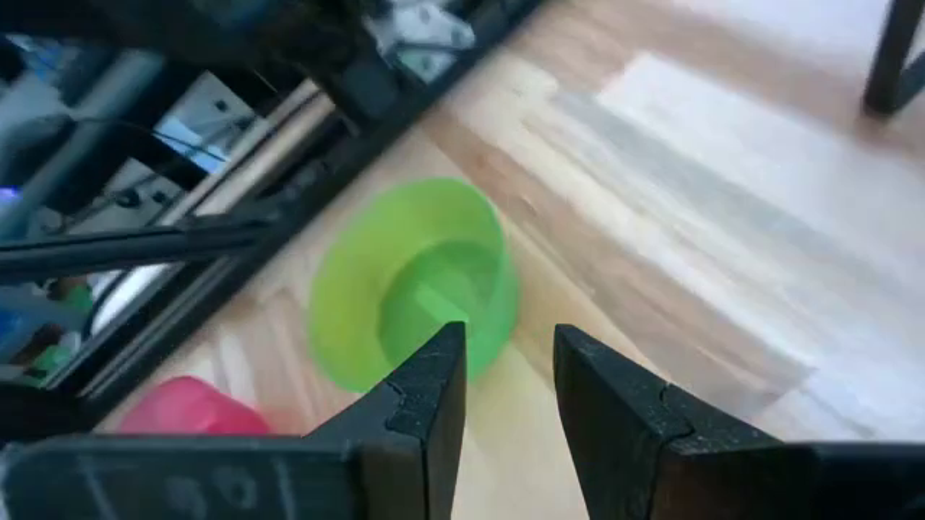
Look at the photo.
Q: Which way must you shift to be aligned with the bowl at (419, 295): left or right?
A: left
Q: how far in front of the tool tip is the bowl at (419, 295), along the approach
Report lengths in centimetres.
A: 16.1
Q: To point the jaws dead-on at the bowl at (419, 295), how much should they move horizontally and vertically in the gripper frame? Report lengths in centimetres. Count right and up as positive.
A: (-4.1, -6.1)
